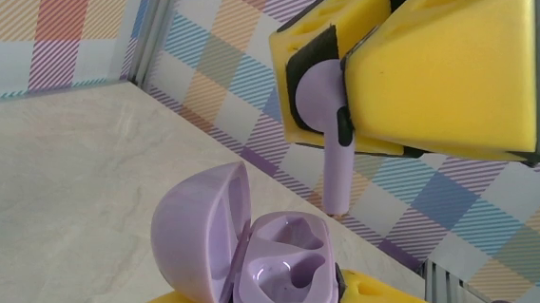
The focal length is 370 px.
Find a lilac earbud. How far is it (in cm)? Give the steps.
Position in the image: (322, 110)
Edge pixels: (314, 64), (342, 214)
Span in pixels = sqrt((342 - 314)^2 + (214 - 64)^2) = 153 px
Actual span: about 3.2 cm
Distance from the camera = focal length * actual span / span in pixels = 370 * 3.2 / 153 = 7.7 cm
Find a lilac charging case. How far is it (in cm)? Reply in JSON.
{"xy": [274, 262], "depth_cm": 7.8}
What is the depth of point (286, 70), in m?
0.081
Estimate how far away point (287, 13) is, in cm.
71.0
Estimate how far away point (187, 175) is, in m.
0.613
